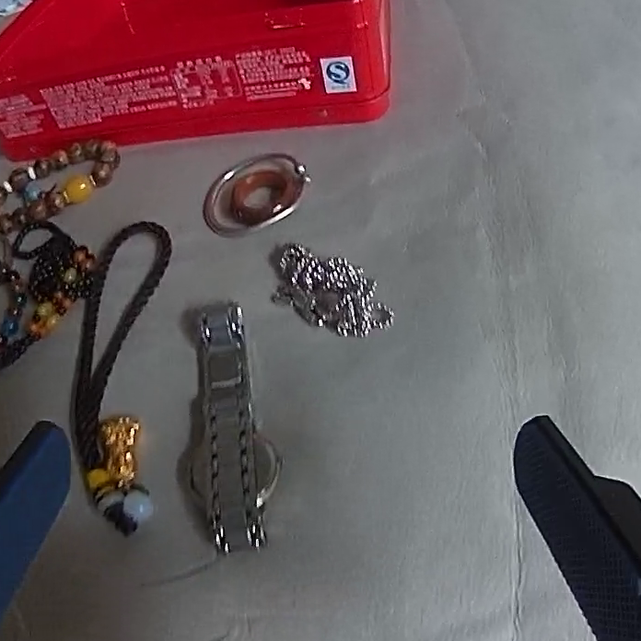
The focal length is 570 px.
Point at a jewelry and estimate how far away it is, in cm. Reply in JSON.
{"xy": [330, 294], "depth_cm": 21.4}
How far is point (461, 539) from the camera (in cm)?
15.0
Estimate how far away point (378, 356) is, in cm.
19.7
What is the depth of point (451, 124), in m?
0.269
